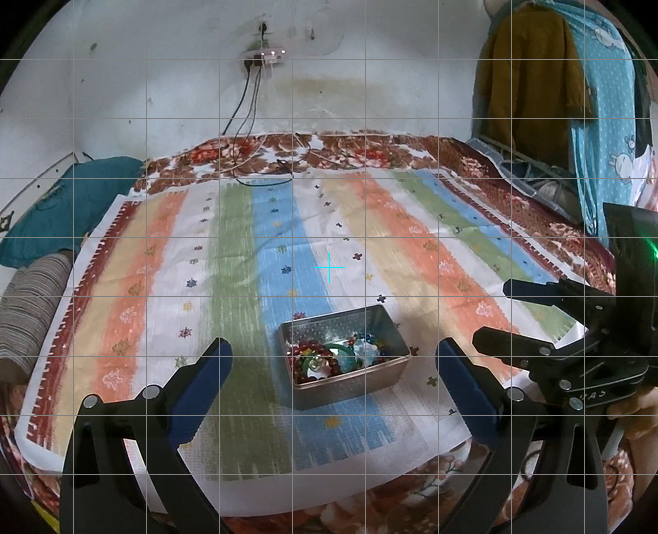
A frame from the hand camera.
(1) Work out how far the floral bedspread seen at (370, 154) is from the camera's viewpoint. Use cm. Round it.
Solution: 97
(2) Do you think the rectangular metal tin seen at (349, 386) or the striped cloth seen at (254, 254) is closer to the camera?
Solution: rectangular metal tin
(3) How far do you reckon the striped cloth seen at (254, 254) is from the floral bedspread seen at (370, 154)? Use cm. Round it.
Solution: 73
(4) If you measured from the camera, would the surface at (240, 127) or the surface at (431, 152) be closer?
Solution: surface at (240, 127)
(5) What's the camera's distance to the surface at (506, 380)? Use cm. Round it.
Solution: 30
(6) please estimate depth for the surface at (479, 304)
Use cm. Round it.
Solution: 43
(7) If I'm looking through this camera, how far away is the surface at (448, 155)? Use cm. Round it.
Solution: 105
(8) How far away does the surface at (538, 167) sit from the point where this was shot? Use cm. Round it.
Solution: 83
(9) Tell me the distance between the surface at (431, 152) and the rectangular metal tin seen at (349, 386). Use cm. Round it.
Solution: 114
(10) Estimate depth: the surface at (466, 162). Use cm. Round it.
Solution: 104
